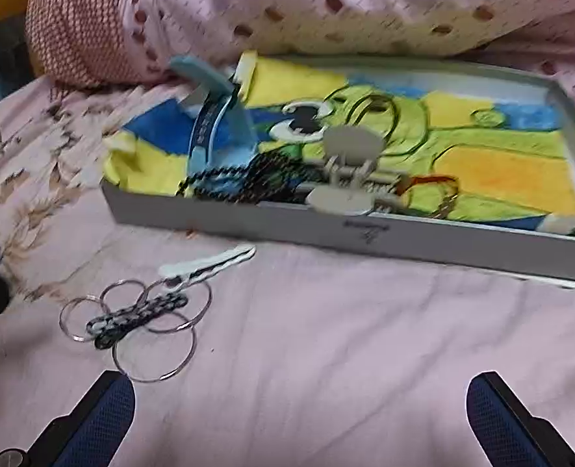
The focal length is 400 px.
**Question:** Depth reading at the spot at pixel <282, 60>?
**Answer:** ~396 mm

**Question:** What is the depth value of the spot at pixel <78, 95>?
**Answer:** ~496 mm

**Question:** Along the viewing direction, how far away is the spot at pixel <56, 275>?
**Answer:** ~229 mm

